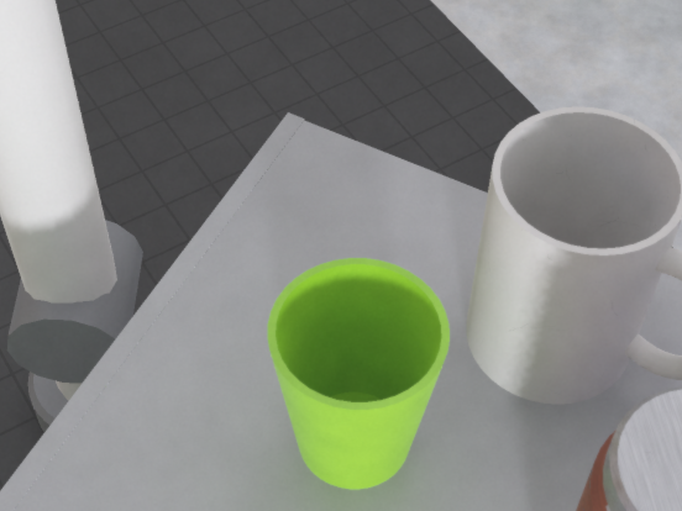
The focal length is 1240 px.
What distance is the mug at (577, 296) from the camera at? 45.9 centimetres
is the cup at (357, 358) behind the surface at (224, 1) depth-wise
Reply YES or NO. NO
From the camera, how far is the surface at (22, 327)? 65.5 centimetres
How far into the scene is the surface at (418, 309), counting from the camera? 46.5 centimetres
Given the surface at (245, 261) and the surface at (99, 299), return the one closer to the camera. The surface at (245, 261)
The surface at (137, 253) is how far from the camera? 70.7 centimetres
